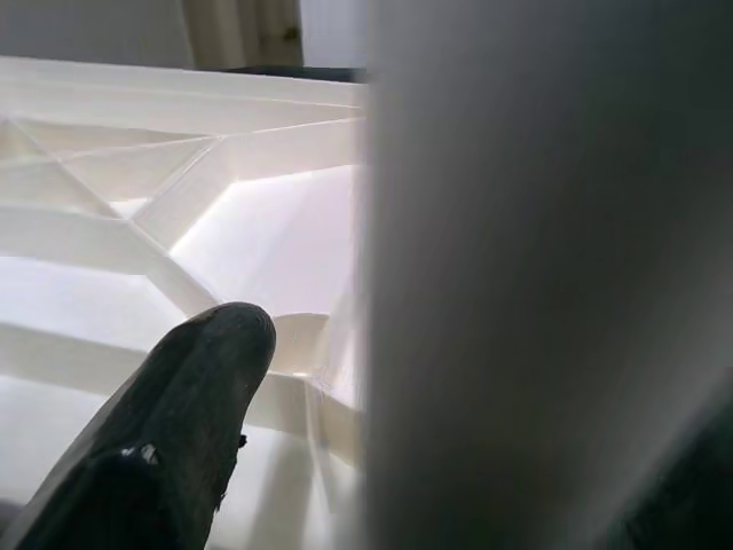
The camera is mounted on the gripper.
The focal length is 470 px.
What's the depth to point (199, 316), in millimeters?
97 millimeters

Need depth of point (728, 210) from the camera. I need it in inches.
2.8 inches

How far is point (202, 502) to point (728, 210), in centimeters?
8.9 centimeters

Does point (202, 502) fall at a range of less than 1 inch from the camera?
no

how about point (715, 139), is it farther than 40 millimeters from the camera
yes

